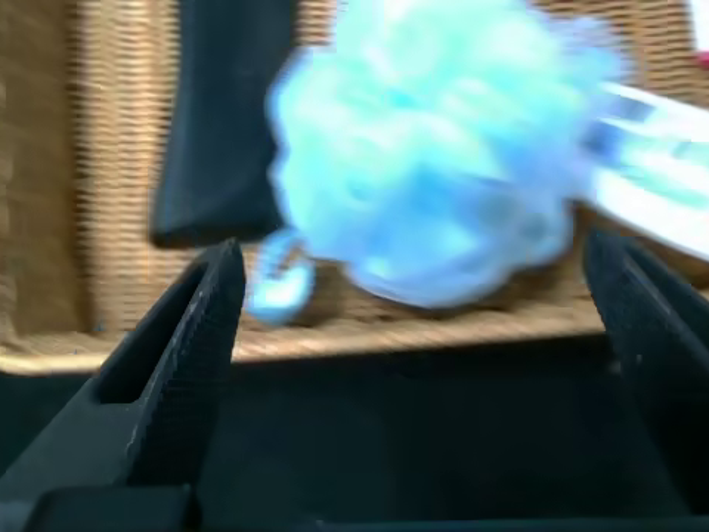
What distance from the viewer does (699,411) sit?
0.255ft

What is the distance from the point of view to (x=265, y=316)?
24.6cm

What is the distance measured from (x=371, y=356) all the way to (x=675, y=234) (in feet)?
0.525

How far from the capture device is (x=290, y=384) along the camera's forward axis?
0.890ft

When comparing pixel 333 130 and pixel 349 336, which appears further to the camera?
pixel 349 336

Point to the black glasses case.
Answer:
(213,133)

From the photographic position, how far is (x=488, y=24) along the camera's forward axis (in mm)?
170

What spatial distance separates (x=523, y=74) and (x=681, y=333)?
0.361ft

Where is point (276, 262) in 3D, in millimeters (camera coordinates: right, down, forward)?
(-38, -2, 240)

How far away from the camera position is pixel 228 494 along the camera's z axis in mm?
268

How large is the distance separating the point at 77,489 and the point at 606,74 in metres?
0.195

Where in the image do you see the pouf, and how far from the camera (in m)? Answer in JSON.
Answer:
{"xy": [427, 148], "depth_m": 0.157}

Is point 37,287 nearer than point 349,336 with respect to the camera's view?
No

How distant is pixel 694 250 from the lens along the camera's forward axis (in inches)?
7.71

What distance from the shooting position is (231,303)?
0.372ft

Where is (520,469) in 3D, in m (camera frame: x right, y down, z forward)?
(0.090, 0.110, 0.255)

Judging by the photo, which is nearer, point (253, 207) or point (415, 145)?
point (415, 145)

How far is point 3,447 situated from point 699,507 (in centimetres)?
33.7

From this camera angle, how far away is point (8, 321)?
223mm
